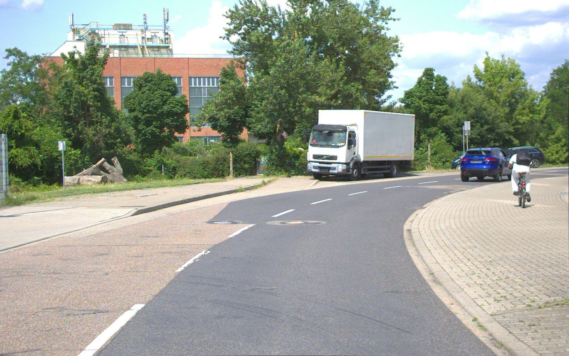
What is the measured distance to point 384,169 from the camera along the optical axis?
55352 millimetres

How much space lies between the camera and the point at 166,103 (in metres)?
68.7

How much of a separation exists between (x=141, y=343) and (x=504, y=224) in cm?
1445

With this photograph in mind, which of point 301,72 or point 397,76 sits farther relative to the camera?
point 397,76

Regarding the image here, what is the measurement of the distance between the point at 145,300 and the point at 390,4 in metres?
51.1

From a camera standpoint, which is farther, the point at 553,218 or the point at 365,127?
the point at 365,127

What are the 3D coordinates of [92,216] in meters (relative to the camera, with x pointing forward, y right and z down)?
(24.65, -4.61, 1.02)

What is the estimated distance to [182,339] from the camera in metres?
8.66

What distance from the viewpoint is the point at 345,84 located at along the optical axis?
2062 inches

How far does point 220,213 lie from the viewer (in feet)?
86.5

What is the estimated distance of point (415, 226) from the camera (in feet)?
73.8

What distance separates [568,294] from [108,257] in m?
7.44

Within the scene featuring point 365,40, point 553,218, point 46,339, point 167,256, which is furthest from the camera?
point 365,40

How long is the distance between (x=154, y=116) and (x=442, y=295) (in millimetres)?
58553

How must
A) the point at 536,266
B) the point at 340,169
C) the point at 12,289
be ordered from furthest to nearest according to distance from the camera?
the point at 340,169 > the point at 536,266 > the point at 12,289

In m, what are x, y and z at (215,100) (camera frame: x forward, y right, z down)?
(56.08, -3.68, -4.07)

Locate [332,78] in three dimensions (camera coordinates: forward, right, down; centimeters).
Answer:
(5284, 257, -497)

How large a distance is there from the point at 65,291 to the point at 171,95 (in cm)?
5801

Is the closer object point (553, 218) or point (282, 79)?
point (553, 218)

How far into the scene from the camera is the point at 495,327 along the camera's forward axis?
9.54 metres

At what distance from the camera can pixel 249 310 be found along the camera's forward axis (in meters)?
10.3

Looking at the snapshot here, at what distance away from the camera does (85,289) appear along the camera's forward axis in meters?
11.9

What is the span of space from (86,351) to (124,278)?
4.69 m
